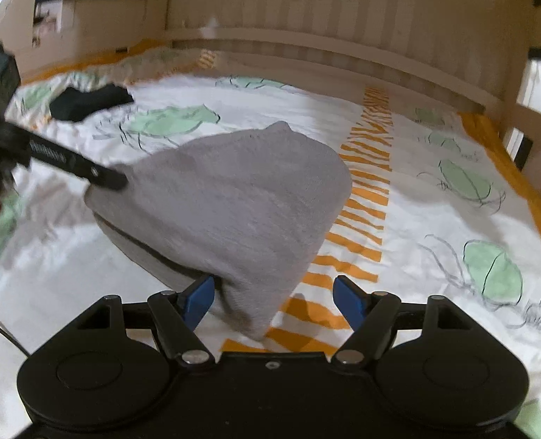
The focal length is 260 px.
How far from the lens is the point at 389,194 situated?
0.35 m

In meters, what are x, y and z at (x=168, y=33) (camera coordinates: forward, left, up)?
(1.191, 0.623, 1.127)

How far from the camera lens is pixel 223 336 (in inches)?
6.37

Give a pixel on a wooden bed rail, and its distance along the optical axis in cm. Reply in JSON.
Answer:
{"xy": [344, 48], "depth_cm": 95.6}

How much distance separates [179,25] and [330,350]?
5.635ft

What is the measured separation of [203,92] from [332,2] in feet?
2.61

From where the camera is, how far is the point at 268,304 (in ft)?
0.52

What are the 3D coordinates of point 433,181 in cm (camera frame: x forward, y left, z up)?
(40.2, -29.3, 6.9)

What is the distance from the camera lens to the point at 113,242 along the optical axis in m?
0.22

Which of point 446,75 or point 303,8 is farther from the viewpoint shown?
point 303,8

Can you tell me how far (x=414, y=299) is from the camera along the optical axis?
0.663 feet

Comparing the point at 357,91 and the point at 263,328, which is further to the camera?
the point at 357,91

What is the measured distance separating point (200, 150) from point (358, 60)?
107.5 centimetres

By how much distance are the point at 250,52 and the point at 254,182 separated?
1.25 metres

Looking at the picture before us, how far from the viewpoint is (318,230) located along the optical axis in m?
0.21

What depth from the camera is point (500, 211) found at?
349 mm

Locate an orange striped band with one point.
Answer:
[362, 186]

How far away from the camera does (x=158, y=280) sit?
19.1 centimetres

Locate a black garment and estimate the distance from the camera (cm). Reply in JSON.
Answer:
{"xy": [88, 100], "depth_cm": 55.3}
